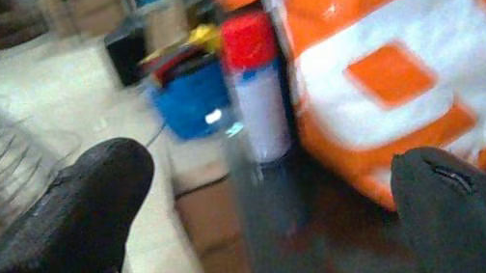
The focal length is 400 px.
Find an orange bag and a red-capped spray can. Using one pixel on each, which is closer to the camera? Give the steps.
Orange bag: pixel (410, 13), depth ≈ 31.0 cm
Red-capped spray can: pixel (249, 44), depth ≈ 44.1 cm
Comparison: 31.0 < 44.1
Closer: orange bag
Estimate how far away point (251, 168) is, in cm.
54.8
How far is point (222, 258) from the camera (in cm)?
97.8
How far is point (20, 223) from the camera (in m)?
0.067
